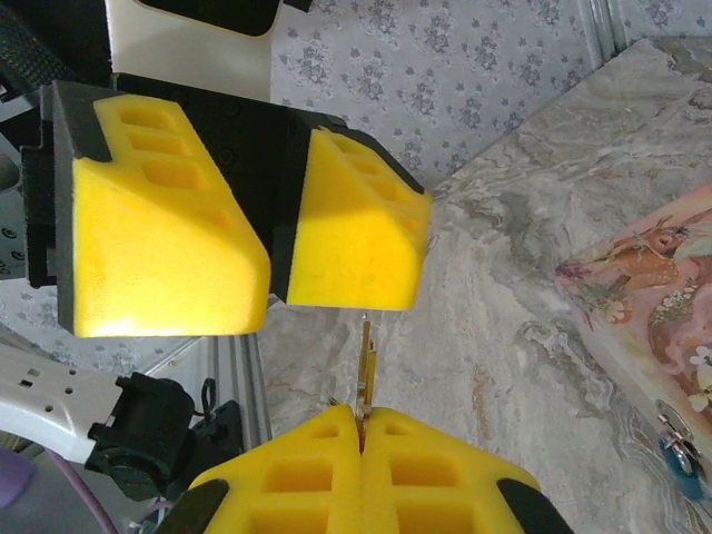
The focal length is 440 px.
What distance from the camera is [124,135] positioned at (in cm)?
8.6

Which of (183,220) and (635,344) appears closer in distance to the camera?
(183,220)

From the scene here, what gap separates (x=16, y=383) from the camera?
32.9 cm

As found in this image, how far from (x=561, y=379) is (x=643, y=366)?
11.5 cm

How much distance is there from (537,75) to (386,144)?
270 millimetres

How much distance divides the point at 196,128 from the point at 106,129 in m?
0.049

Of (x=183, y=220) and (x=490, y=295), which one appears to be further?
(x=490, y=295)

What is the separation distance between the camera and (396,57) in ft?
2.016

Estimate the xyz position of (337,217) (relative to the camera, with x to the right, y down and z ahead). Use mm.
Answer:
(-5, -14, 120)

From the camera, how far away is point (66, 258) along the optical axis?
0.270ft

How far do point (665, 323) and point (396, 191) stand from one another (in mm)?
209

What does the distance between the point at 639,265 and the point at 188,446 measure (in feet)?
1.303

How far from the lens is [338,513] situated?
56mm

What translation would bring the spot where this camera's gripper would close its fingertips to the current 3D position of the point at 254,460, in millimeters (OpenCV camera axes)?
(-18, -4, -23)

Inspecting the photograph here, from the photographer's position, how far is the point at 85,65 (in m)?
0.166

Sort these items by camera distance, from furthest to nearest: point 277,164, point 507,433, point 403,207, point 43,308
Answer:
point 43,308, point 507,433, point 277,164, point 403,207

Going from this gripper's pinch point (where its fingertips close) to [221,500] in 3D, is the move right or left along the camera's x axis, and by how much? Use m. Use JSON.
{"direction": "left", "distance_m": 0.020}

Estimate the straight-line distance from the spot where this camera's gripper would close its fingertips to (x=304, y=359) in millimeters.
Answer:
444

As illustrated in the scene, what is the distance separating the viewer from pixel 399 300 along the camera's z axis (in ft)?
0.336

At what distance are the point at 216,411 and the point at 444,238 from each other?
0.353 metres

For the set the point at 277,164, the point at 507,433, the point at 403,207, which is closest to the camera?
the point at 403,207

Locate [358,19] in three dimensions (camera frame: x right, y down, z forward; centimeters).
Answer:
(0.2, -33.3, 57.9)

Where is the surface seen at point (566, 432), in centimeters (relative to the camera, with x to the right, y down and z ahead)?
(15.1, 11.9, 31.1)

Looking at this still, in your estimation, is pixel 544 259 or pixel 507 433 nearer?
pixel 507 433

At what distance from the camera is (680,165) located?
42.5 cm

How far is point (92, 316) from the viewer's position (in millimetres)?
77

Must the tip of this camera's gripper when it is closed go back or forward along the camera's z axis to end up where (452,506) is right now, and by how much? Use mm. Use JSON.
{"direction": "back", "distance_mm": 35}
